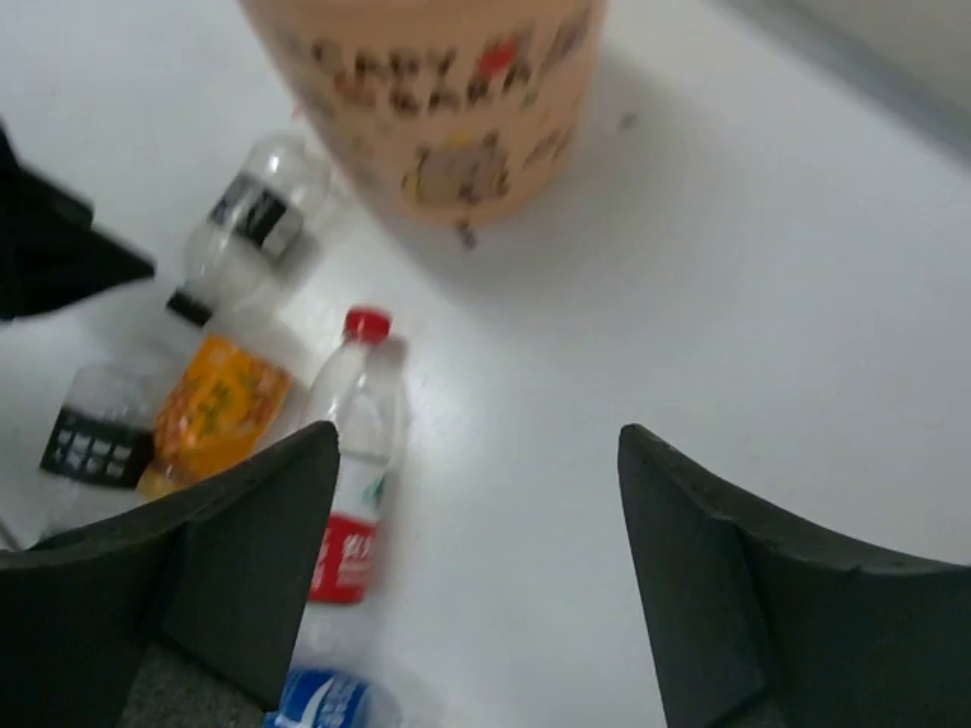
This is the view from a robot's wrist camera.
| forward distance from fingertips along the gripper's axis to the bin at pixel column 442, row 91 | 0.222 m |
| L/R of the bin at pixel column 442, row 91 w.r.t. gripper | left |
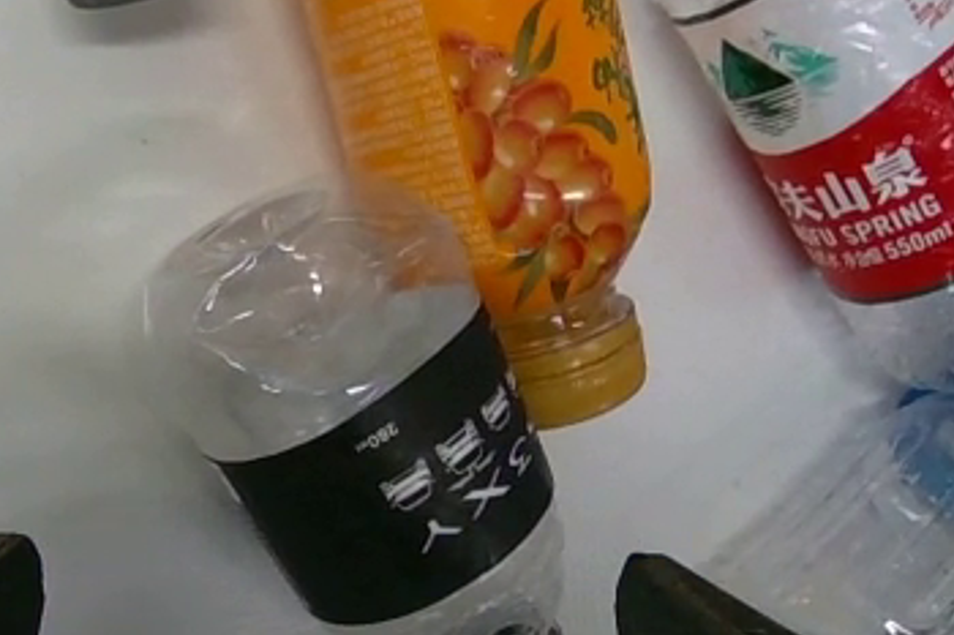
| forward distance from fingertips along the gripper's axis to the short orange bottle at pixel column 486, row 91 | 0.096 m |
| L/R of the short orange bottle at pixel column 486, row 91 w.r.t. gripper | right |
